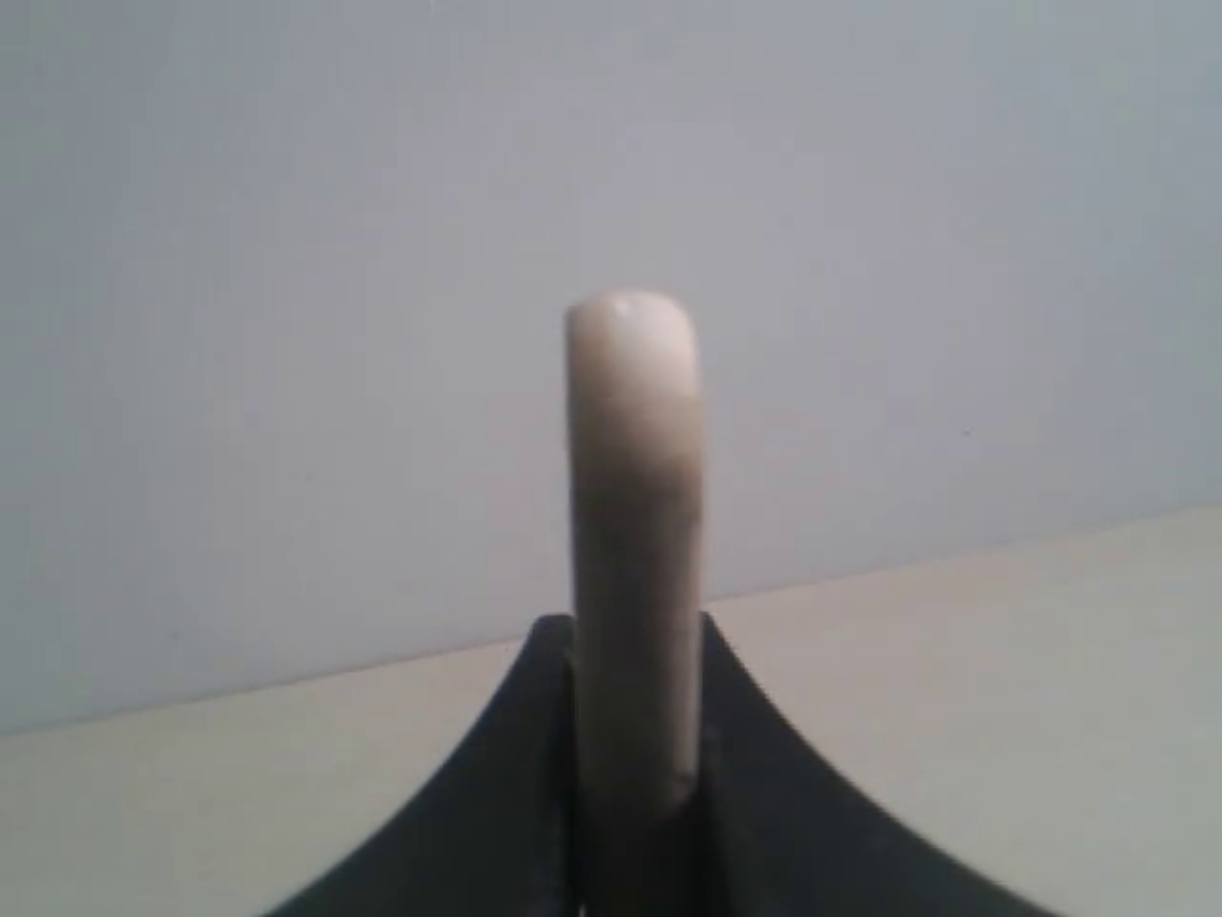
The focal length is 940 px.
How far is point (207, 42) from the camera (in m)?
0.41
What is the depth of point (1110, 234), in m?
0.51
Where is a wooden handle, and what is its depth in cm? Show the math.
Location: (634, 373)
Edge pixels: (575, 606), (697, 603)
Span in the image = sqrt((697 - 575)^2 + (606 - 603)^2) = 122 px
Actual span: about 1.0 cm
Depth = focal length * actual span / span in the image = 940 * 1.0 / 122 = 7.7 cm
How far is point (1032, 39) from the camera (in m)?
0.46
